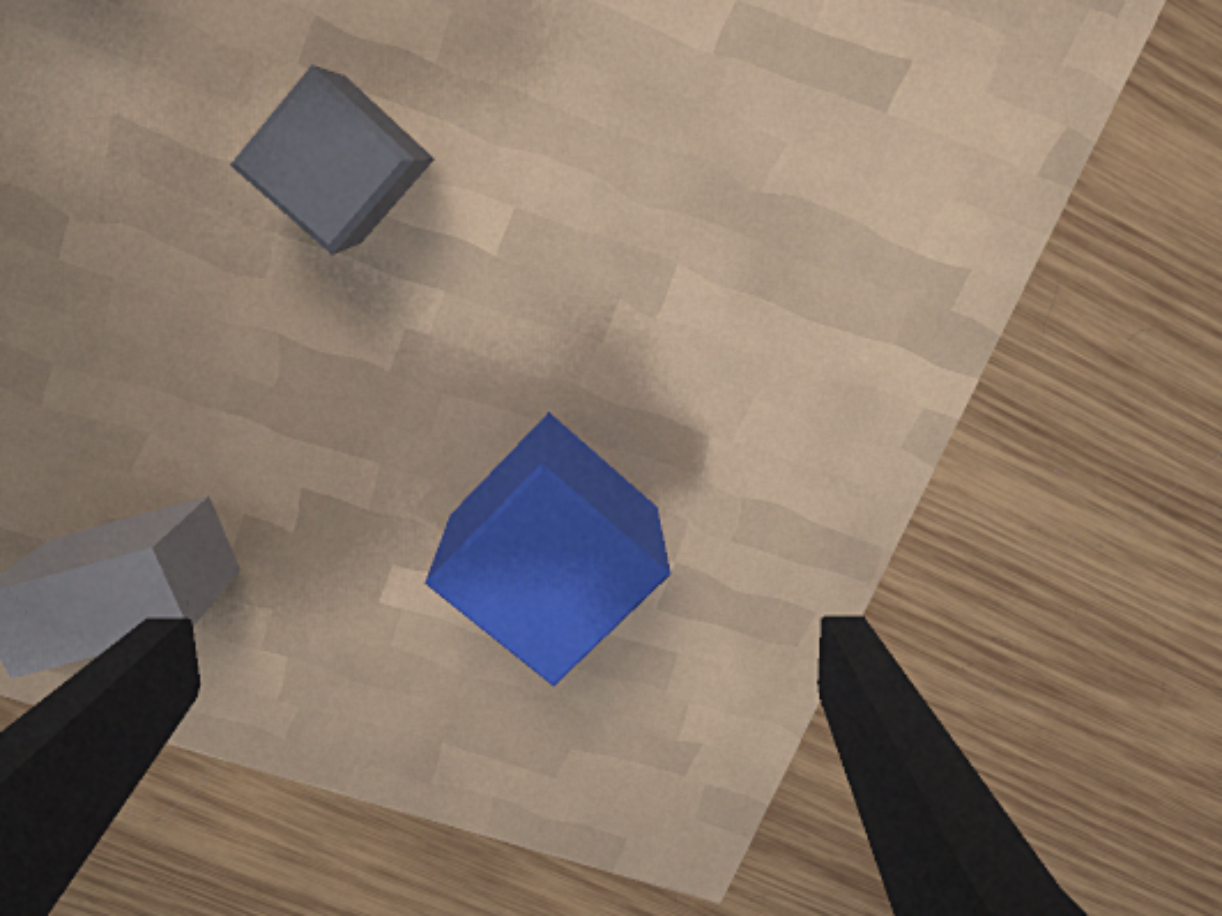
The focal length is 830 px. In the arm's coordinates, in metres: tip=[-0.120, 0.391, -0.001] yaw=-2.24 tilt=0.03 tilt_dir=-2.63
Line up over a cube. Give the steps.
Cube: pixel (551, 551)
Going straight down, the gripper lands at: (523, 538)
Offset right in the image: about 0.005 m
Offset up in the image: about -0.003 m
Image right, in the arm's axes = (cos(yaw), sin(yaw)) = (cos(-2.24), sin(-2.24)) = (-0.620, -0.784)
Image up, in the arm's axes = (-sin(yaw), cos(yaw)) = (0.784, -0.620)
Move = offset right * image right + offset up * image up = 0.005 * (-0.620, -0.784) + (-0.003) * (0.784, -0.620) = (-0.005, -0.002) m
New position = tip + move = (-0.120, 0.391) + (-0.005, -0.002) = (-0.125, 0.389) m
Length of the move = sqrt((-0.005)^2 + (-0.002)^2) = 0.005 m
Lined up before moving (within 0.02 m)? 0.005 < 0.02, so yes
